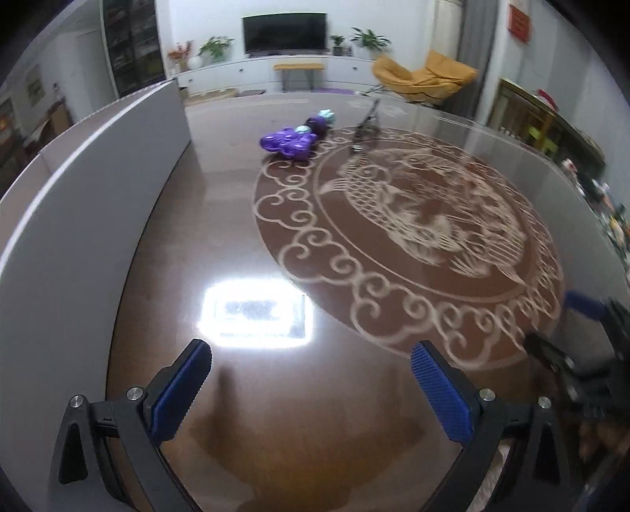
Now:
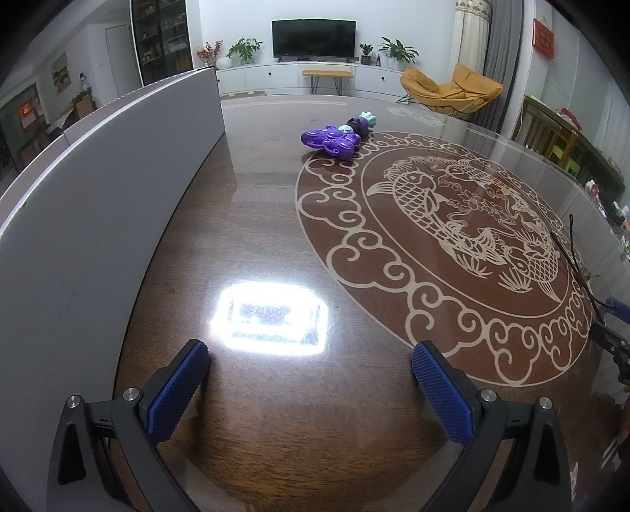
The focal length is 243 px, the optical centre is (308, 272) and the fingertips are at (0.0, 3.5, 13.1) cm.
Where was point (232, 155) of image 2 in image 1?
[199, 161]
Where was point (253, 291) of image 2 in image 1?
[215, 291]
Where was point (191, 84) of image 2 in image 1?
[158, 100]
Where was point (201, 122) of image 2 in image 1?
[167, 135]
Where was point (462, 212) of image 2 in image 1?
[415, 202]
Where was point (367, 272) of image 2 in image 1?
[315, 267]
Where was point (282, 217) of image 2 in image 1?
[241, 220]
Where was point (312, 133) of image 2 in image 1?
[270, 137]
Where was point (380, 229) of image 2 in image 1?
[330, 226]
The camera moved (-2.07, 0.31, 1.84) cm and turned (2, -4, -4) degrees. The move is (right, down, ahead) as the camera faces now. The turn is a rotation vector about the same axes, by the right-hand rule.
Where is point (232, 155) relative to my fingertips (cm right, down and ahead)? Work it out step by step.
Match in image 1: (199, 161)
Lens distortion: too large to triangulate
Depth ≈ 24.8 cm
Right of the camera ≈ -8.8 cm
Down from the camera ≈ -13.5 cm
From the fingertips = (right, down, depth) − fingertips = (-8.8, -13.5, 24.8) − (0.0, 3.5, 13.1) = (-8.8, -17.0, 11.7) cm
Between the fingers? no
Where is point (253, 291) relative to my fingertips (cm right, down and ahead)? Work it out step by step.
Match in image 1: (215, 291)
Lens distortion: too large to triangulate
Depth ≈ 14.4 cm
Right of the camera = (x − centre x) × depth / focal length = (253 − 308) × 14.4 / 243 = -3.3 cm
Down from the camera = (y − centre y) × depth / focal length = (291 − 272) × 14.4 / 243 = 1.1 cm
From the fingertips = (right, down, depth) − fingertips = (-3.3, 1.1, 14.4) − (0.0, 3.5, 13.1) = (-3.3, -2.4, 1.3) cm
Between the fingers? no
